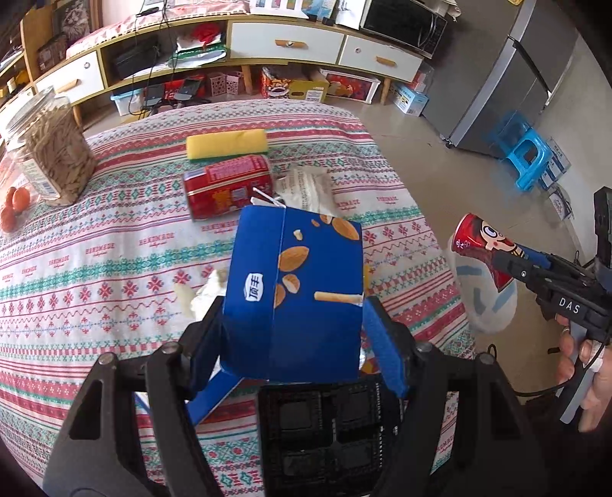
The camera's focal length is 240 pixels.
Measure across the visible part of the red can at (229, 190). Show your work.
Real size ≈ 4.8 cm
Edge pixels: (221, 161), (235, 210)
Size in pixels = √((235 - 221)² + (210 - 161)²) = 51 px
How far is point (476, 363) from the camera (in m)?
0.06
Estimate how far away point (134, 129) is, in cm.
27.3
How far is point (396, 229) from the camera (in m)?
0.27
